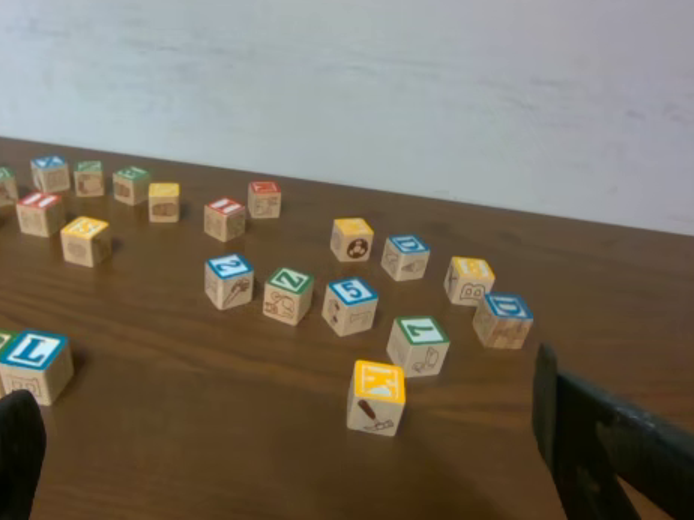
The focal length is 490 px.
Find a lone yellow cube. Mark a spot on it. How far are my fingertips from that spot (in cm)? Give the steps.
Where the fingertips would meet: pixel (275, 426), depth ≈ 9.5 cm
Lone yellow cube: pixel (374, 396), depth ≈ 28.6 cm
Ahead = object depth − fingertip depth = 28.6 − 9.5 = 19.1 cm
Right of the fingertips ≈ 5.8 cm
Down from the fingertips ≈ 5.3 cm
Straight-line distance = √(ahead² + right² + down²) = √(19.1² + 5.8² + 5.3²) = 20.7 cm
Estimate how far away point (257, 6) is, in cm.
53.7
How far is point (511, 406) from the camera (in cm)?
32.8
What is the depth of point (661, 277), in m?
0.492
